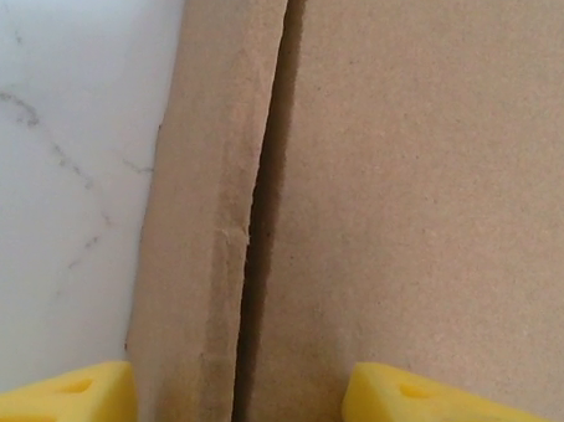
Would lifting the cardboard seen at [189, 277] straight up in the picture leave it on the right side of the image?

no

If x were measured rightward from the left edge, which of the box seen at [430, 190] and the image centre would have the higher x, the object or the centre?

the object

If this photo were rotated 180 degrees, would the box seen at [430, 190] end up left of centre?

yes

